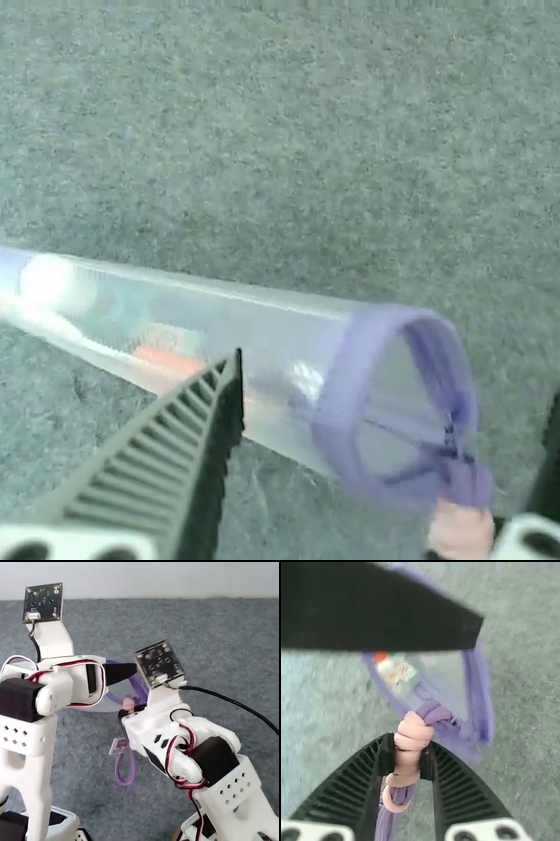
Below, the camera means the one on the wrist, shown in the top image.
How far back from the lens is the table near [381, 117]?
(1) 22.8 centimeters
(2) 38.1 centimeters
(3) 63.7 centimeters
2
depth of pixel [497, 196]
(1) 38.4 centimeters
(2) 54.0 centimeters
1
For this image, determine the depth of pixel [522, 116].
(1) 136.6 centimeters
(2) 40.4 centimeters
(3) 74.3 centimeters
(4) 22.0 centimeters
2
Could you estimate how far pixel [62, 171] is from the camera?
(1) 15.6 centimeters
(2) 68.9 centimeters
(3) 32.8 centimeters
3
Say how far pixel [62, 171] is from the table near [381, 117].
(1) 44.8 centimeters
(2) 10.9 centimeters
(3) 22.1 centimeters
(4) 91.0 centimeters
3
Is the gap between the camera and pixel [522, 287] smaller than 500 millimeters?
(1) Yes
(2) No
1
